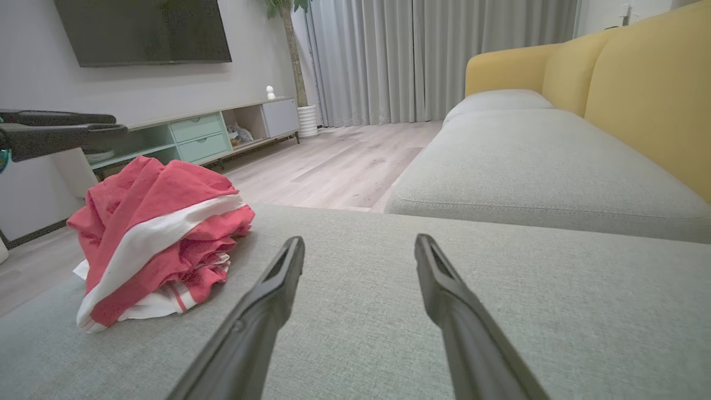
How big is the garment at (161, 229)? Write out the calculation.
Real size ≈ 16.3 cm
Opposite edges: (155, 159), (169, 314)
Size in the image = √((169 − 155)² + (314 − 159)²) = 156 px
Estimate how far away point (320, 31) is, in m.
3.485
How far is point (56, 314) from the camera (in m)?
0.299
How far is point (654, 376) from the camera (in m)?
0.151
